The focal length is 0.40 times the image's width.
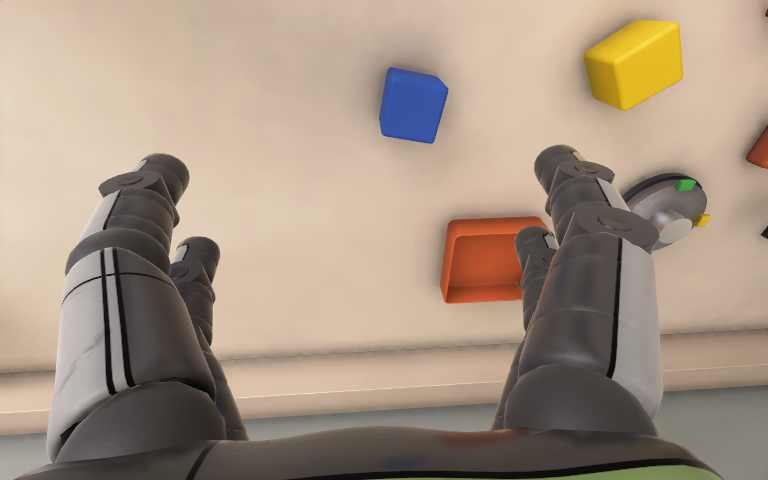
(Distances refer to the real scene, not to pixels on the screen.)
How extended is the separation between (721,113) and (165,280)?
0.513 meters

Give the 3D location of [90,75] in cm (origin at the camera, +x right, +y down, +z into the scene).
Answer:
(-26.3, -14.8, 28.9)

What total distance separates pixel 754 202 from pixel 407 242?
0.454 metres

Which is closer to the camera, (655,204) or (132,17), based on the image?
(132,17)

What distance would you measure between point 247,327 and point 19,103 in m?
0.358

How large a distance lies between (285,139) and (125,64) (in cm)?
14.5

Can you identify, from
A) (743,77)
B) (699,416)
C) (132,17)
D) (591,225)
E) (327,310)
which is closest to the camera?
(591,225)

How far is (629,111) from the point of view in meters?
0.338

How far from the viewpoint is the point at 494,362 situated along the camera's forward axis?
1.781 feet

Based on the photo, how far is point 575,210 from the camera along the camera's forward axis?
3.36 inches

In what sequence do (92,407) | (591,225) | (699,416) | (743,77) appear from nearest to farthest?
(92,407) → (591,225) → (743,77) → (699,416)

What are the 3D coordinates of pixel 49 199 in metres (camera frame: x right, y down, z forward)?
(-0.371, -0.045, 0.358)

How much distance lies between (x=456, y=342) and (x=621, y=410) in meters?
0.554

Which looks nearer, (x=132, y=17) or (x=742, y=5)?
(x=132, y=17)

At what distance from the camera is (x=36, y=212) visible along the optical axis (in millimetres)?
366

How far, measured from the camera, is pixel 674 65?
0.267 m

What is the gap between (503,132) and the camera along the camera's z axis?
343 mm

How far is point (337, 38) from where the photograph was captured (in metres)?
0.284

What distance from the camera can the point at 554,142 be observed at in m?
0.354

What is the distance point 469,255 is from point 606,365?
404mm

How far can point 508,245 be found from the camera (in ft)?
1.424

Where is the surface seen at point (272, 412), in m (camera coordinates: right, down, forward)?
(-0.183, 0.284, 0.531)
